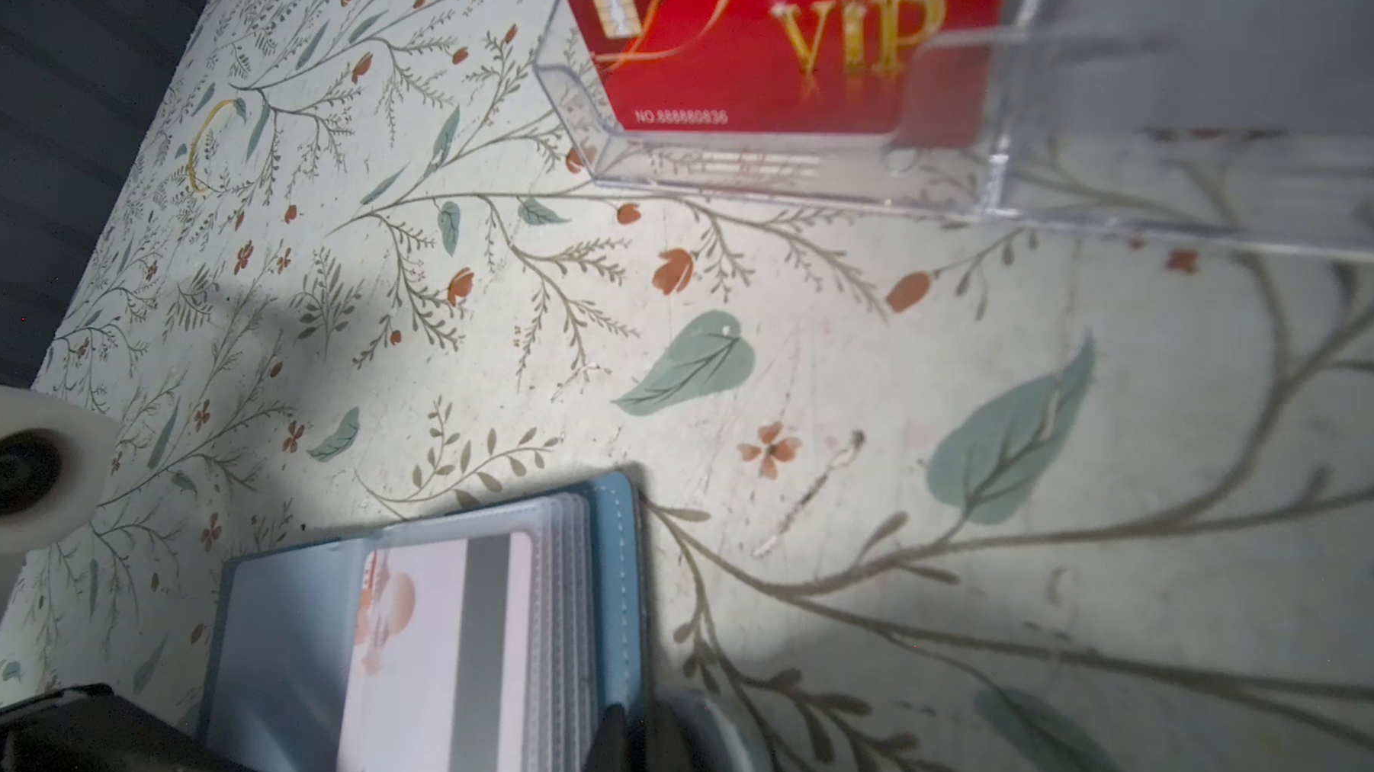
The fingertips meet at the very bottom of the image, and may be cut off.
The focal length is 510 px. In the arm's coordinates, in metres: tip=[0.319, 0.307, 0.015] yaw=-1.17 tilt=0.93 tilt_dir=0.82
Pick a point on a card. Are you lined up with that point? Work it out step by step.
Card: at (418, 691)
Going straight down, the gripper lands at: (651, 730)
Error right in the picture ≈ -0.046 m
Error up in the picture ≈ 0.007 m
Picture right, in the arm's axes = (cos(yaw), sin(yaw)) = (cos(-1.17), sin(-1.17)) = (0.390, -0.921)
Picture up, in the arm's axes = (-sin(yaw), cos(yaw)) = (0.921, 0.390)
Move = error right × picture right + error up × picture up = -0.046 × (0.390, -0.921) + 0.007 × (0.921, 0.390) = (-0.011, 0.045) m
New position = tip + move = (0.319, 0.307) + (-0.011, 0.045) = (0.308, 0.352) m
Length of the move = √((-0.011)² + 0.045²) = 0.046 m
Lined up (within 0.02 m)? 0.046 ≥ 0.02, so no
